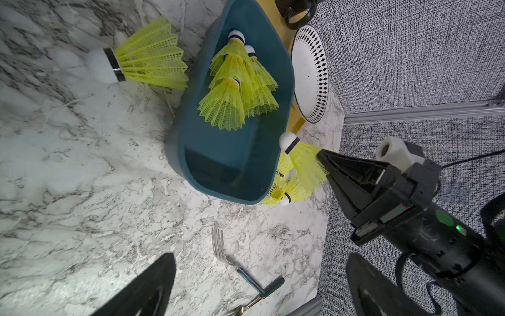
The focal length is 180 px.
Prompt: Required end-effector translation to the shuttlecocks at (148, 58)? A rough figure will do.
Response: Left by 0.10 m, up by 0.09 m, forward by 0.13 m.

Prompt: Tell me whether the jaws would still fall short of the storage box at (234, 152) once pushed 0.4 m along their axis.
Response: No.

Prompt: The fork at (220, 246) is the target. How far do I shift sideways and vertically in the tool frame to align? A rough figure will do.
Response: Left by 0.06 m, down by 0.16 m.

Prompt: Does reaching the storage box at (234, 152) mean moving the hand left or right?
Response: Left.

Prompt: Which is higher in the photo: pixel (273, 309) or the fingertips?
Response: The fingertips.

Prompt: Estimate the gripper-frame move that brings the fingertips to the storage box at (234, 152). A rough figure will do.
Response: Left by 0.04 m, down by 0.04 m, forward by 0.21 m.

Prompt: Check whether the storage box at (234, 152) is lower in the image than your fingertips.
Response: No.

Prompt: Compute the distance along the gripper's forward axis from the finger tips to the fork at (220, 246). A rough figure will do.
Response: About 0.14 m.

